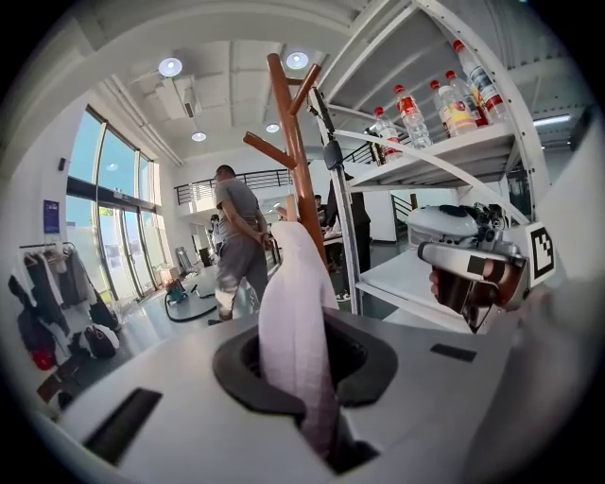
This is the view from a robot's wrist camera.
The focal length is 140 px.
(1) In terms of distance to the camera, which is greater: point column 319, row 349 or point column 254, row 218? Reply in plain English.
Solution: Between point column 319, row 349 and point column 254, row 218, the more distant from the lens is point column 254, row 218.
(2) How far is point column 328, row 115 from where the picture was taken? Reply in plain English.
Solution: Seen from the camera, point column 328, row 115 lies at a depth of 488 mm.
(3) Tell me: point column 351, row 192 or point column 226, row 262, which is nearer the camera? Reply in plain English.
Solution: The nearer to the camera, of point column 351, row 192 and point column 226, row 262, is point column 351, row 192.
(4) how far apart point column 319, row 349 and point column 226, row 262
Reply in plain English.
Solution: The vector from point column 319, row 349 to point column 226, row 262 has a length of 1230 mm.
